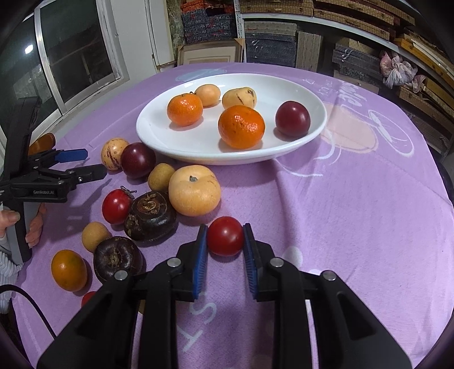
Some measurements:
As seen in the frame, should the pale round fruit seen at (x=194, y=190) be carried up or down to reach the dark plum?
Up.

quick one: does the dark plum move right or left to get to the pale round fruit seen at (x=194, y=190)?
Left.

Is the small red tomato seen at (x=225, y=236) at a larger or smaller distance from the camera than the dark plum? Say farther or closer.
Closer.

